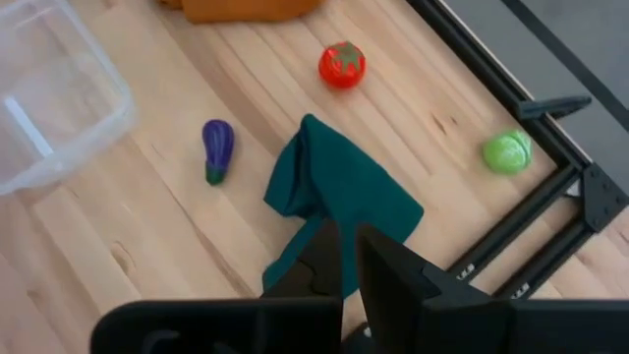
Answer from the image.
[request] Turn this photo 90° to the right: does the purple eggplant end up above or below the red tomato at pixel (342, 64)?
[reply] above
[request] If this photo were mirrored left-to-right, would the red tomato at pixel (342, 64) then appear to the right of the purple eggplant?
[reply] no
